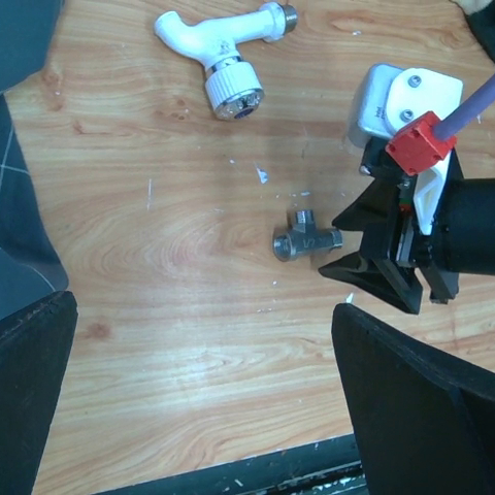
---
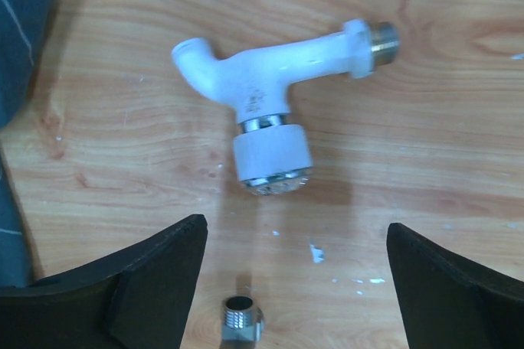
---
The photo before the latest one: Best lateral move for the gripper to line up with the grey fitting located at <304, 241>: right.
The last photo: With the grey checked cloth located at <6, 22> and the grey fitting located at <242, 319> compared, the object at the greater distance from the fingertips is the grey checked cloth.
